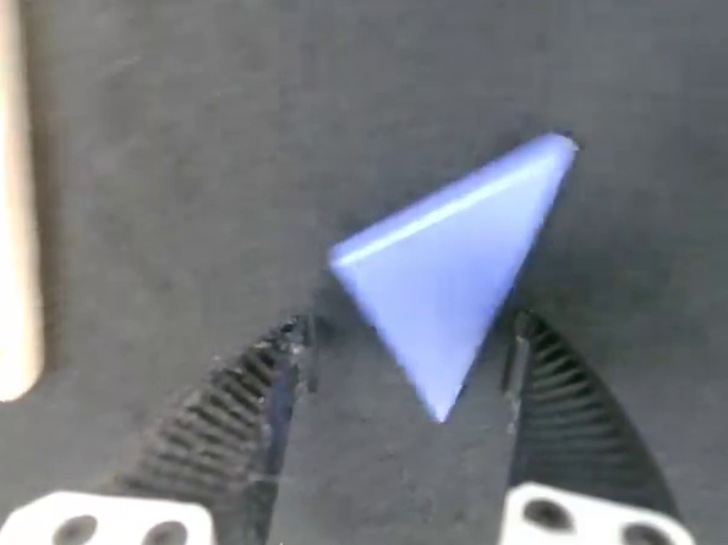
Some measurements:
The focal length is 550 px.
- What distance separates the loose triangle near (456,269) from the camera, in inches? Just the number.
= 4.3
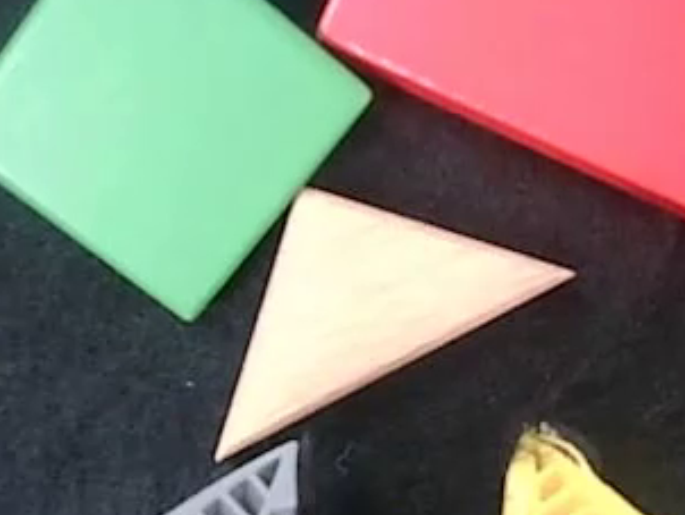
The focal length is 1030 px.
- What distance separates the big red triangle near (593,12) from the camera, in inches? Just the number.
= 4.9
